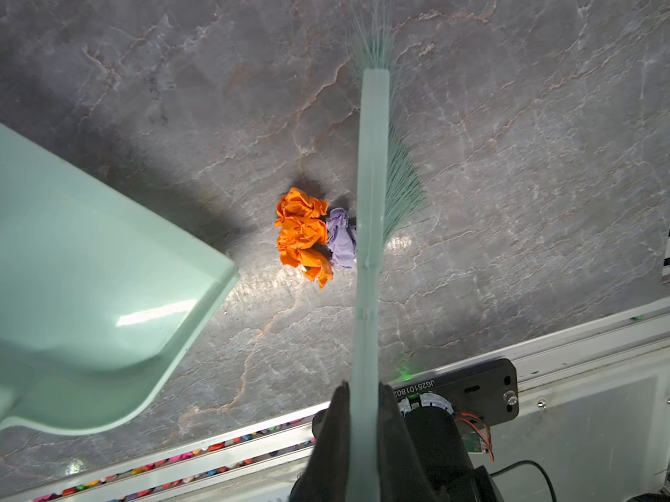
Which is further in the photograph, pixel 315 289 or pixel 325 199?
pixel 315 289

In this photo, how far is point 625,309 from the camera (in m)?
0.239

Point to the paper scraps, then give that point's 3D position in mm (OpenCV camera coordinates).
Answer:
(306, 235), at (-17, -10, 188)

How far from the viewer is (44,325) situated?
7.80 inches

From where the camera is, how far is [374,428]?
0.074 m

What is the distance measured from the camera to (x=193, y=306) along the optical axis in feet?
0.673

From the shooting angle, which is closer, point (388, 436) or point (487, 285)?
point (388, 436)

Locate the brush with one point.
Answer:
(371, 174)

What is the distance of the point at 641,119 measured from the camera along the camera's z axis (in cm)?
18.0

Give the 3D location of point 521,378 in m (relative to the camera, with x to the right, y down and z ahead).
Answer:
(0.185, 0.118, 0.266)

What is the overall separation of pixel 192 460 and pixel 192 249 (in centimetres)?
22.6

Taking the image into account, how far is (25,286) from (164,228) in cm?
8.9

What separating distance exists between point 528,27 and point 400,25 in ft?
0.268

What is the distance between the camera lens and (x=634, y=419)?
11.31 inches

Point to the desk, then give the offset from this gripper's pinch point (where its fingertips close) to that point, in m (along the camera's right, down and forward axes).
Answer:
(519,152), offset (0.124, -0.114, 0.092)

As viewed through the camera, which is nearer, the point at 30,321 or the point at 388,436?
the point at 388,436

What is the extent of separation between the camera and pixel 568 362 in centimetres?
26.1

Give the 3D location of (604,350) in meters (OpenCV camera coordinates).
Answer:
(0.268, 0.093, 0.257)

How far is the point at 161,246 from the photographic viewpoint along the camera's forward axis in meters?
0.189

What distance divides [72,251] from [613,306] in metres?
0.421
